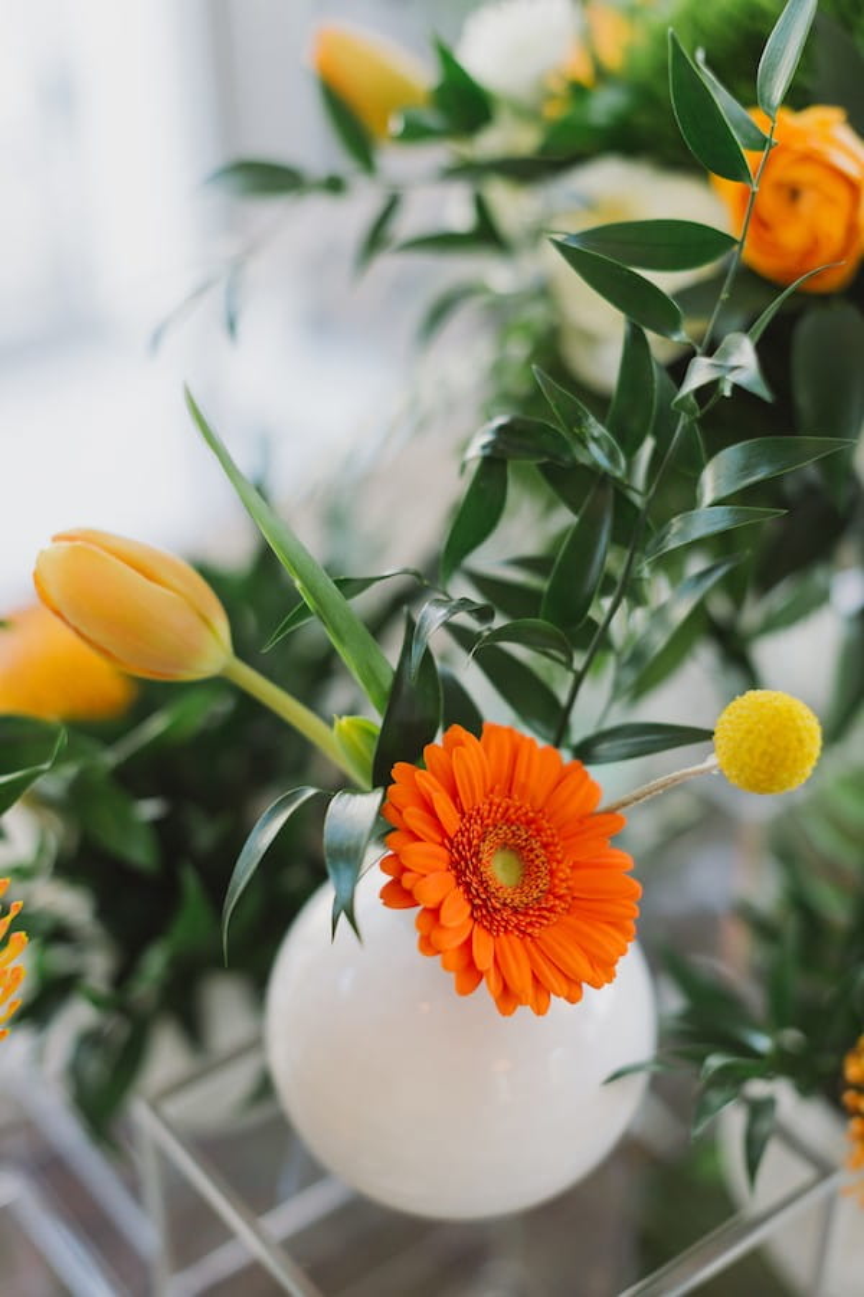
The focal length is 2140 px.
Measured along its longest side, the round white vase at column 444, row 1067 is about 120 millimeters.
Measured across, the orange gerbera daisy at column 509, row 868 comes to 81 millimeters.
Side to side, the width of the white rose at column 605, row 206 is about 88 millimeters.
